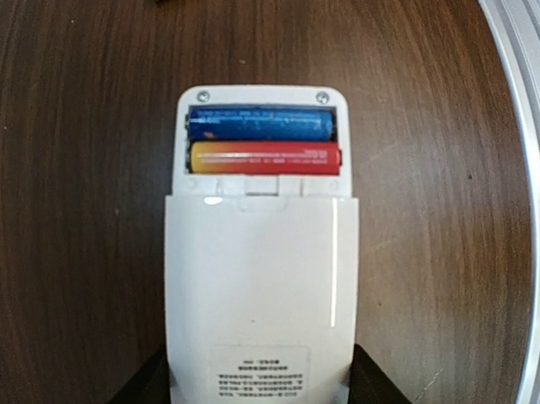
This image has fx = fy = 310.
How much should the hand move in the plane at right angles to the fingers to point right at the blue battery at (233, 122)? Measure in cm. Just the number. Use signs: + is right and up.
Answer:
[-0.7, 7.2]
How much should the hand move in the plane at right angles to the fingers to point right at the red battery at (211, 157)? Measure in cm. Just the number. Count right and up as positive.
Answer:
[-1.3, 6.4]
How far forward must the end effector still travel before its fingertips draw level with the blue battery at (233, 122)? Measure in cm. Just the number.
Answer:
2.2
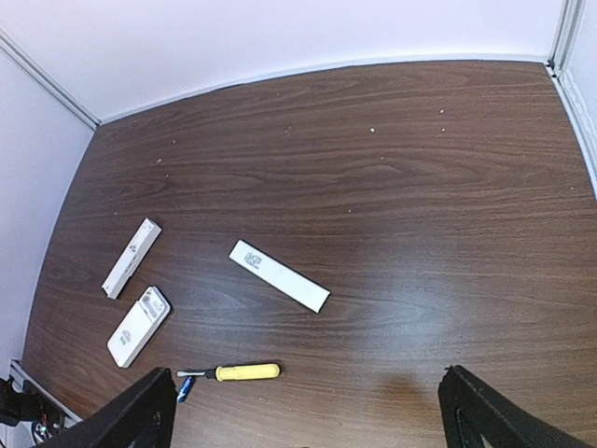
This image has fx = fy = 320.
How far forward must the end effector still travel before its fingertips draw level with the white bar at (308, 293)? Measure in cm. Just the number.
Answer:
24.9
